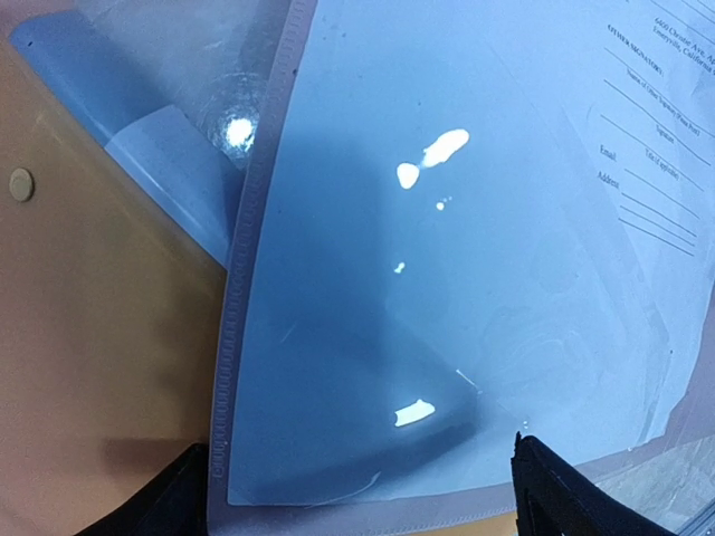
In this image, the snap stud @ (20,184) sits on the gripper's left.
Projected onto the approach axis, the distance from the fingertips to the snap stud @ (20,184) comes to 0.6 cm.
